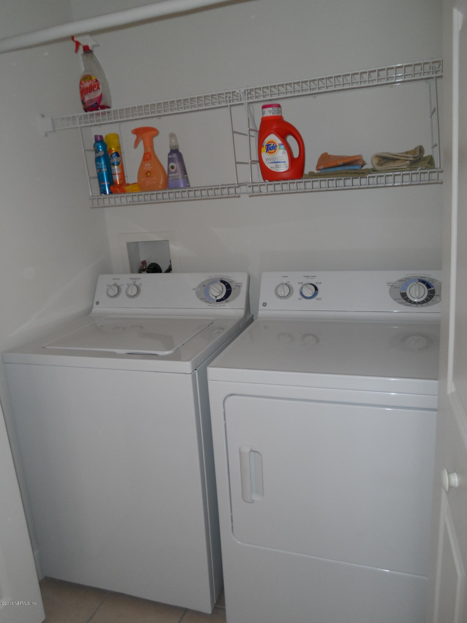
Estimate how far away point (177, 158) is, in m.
1.673
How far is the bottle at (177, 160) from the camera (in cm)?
170.5
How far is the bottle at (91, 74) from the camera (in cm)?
167.8
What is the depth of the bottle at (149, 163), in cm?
173.6
